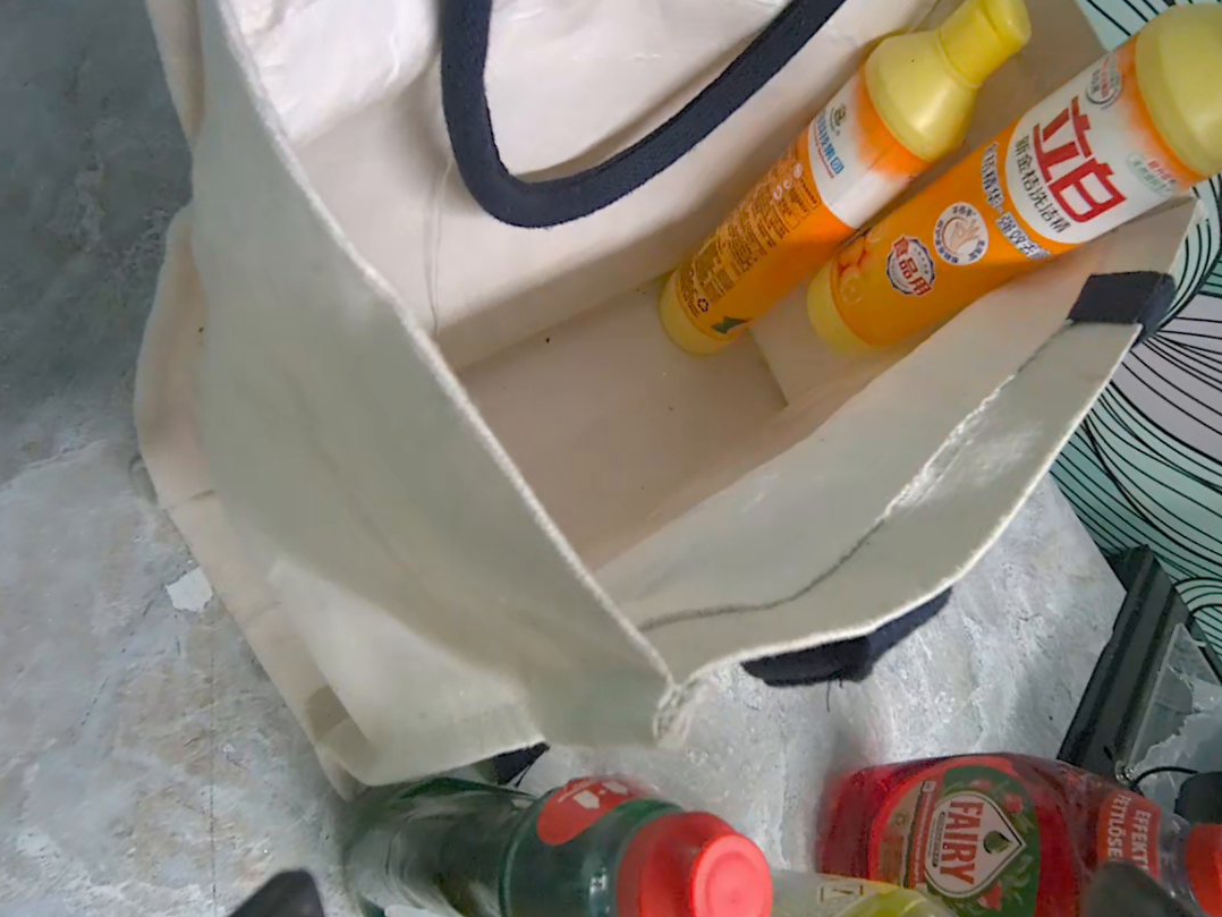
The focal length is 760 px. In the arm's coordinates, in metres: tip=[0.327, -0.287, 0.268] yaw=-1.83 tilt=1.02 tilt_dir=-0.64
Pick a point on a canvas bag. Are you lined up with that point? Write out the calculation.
Canvas bag: pixel (562, 22)
Spot straight below the gripper: (423, 867)
Error right in the image ≈ -0.008 m (as if seen from straight overhead; perspective puts the point's pixel right of the landing spot)
Error up in the image ≈ 0.234 m
Image right, in the arm's axes = (cos(yaw), sin(yaw)) = (cos(-1.83), sin(-1.83)) = (-0.256, -0.967)
Image up, in the arm's axes = (-sin(yaw), cos(yaw)) = (0.967, -0.256)
Move = error right · image right + error up · image up = -0.008 · (-0.256, -0.967) + 0.234 · (0.967, -0.256) = (0.228, -0.052) m
Target = tip + move = (0.327, -0.287) + (0.228, -0.052) = (0.555, -0.339) m
Length of the move = √(0.228² + (-0.052)²) = 0.234 m
Lined up (within 0.02 m)? 0.234 ≥ 0.02, so no
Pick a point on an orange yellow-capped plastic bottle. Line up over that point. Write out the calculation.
Orange yellow-capped plastic bottle: pixel (888, 125)
Spot straight below the gripper: (423, 867)
Error right in the image ≈ 0.138 m
Error up in the image ≈ 0.269 m
Image right, in the arm's axes = (cos(yaw), sin(yaw)) = (cos(-1.83), sin(-1.83)) = (-0.256, -0.967)
Image up, in the arm's axes = (-sin(yaw), cos(yaw)) = (0.967, -0.256)
Move = error right · image right + error up · image up = 0.138 · (-0.256, -0.967) + 0.269 · (0.967, -0.256) = (0.225, -0.202) m
Target = tip + move = (0.327, -0.287) + (0.225, -0.202) = (0.552, -0.489) m
Length of the move = √(0.225² + (-0.202)²) = 0.302 m
Lined up before the move (within 0.02 m)? 0.302 ≥ 0.02, so no
